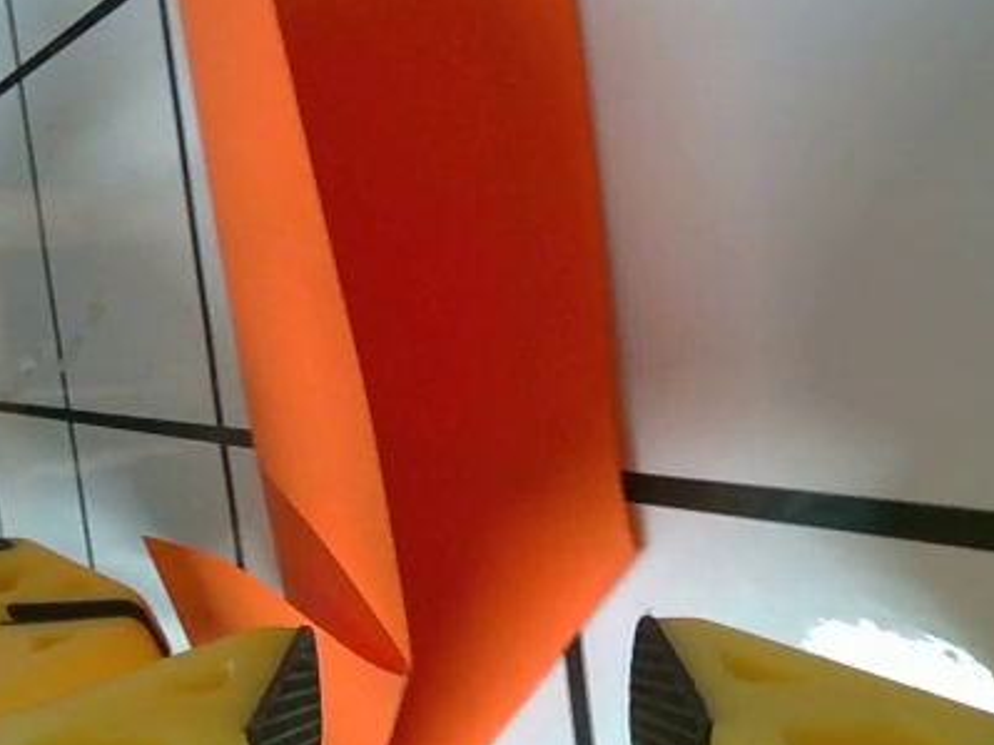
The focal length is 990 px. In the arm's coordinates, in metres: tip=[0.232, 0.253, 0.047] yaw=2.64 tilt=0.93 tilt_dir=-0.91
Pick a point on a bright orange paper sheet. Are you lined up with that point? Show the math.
Bright orange paper sheet: pixel (392, 93)
Going straight down, the gripper lands at: (718, 569)
Gap right in the image: about -0.056 m
Gap up in the image: about 0.059 m
Image right, in the arm's axes = (cos(yaw), sin(yaw)) = (cos(2.64), sin(2.64)) = (-0.877, 0.481)
Image up, in the arm's axes = (-sin(yaw), cos(yaw)) = (-0.481, -0.877)
Move = gap right * image right + gap up * image up = -0.056 * (-0.877, 0.481) + 0.059 * (-0.481, -0.877) = (0.021, -0.079) m
Goal = tip + move = (0.232, 0.253) + (0.021, -0.079) = (0.253, 0.174) m
Distance to move = sqrt(0.021^2 + (-0.079)^2) = 0.082 m
Lined up (within 0.02 m)? 0.082 >= 0.02, so no
